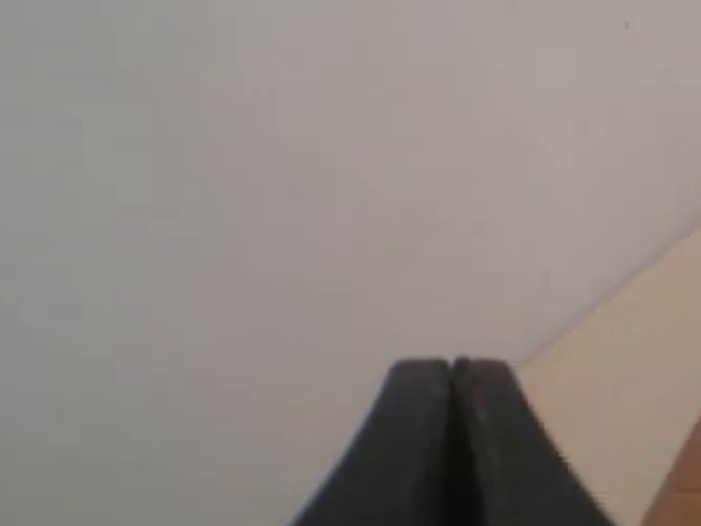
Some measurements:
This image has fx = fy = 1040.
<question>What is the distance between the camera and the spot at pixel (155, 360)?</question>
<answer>approximately 68.8 cm</answer>
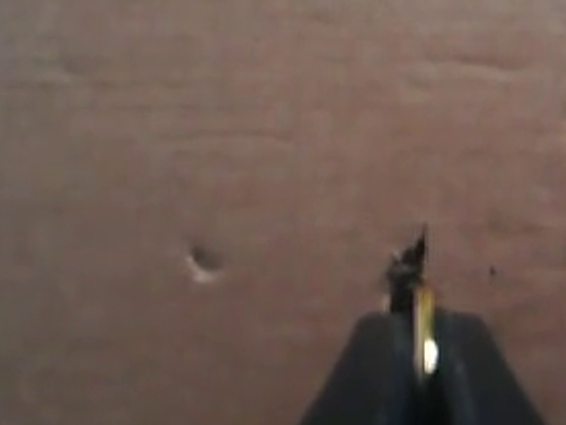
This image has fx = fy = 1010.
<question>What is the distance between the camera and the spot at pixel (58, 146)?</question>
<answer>approximately 16.3 cm</answer>
